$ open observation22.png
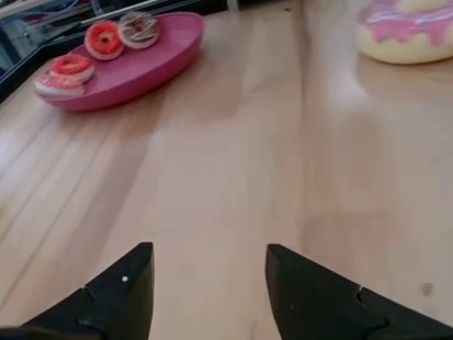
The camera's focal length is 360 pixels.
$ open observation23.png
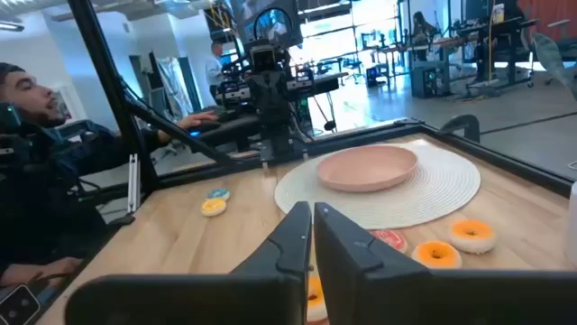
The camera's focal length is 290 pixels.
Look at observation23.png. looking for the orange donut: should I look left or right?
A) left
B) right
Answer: B
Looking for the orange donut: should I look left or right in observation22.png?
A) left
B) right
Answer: A
